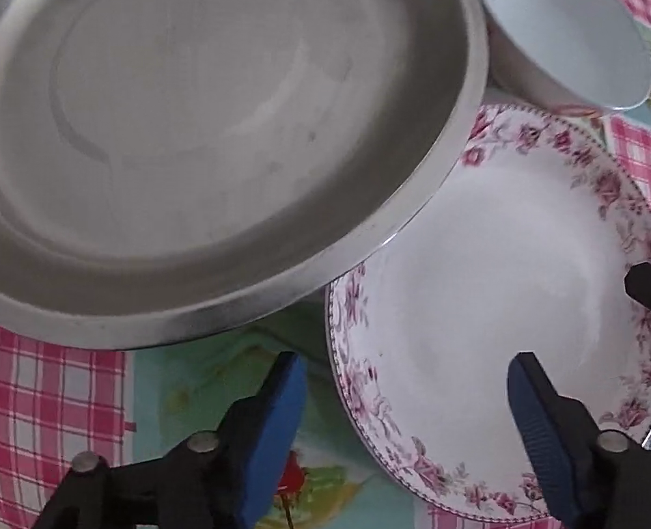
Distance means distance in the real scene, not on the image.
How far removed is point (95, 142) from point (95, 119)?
10 millimetres

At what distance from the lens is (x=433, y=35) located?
0.140m

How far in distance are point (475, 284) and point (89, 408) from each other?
0.555 feet

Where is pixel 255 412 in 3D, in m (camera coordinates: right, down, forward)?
(-0.017, 0.034, 0.091)

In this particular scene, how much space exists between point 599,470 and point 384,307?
10.7cm

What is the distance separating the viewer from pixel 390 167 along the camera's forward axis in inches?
5.05

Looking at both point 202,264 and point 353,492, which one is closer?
point 202,264

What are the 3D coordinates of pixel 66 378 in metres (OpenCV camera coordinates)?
(-0.107, 0.045, 0.142)

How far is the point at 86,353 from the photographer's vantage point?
5.76 inches

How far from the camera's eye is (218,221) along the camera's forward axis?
5.51 inches

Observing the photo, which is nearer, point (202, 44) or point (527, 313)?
point (202, 44)

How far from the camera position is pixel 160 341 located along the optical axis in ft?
0.319

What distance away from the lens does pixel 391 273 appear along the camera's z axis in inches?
6.46

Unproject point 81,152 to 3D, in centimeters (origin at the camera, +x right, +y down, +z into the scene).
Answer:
(-9.3, -4.0, 13.4)

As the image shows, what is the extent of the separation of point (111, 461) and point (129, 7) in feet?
0.611

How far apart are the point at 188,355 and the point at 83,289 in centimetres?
5.5

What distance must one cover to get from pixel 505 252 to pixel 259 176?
0.111 m

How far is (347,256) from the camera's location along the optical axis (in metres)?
0.109

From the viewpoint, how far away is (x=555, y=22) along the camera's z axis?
0.180 meters

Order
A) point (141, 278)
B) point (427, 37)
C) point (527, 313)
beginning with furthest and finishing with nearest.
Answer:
point (527, 313)
point (427, 37)
point (141, 278)

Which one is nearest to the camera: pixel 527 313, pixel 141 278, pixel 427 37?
pixel 141 278

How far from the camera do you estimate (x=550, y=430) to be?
0.246 ft

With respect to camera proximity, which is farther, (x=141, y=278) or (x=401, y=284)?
(x=401, y=284)
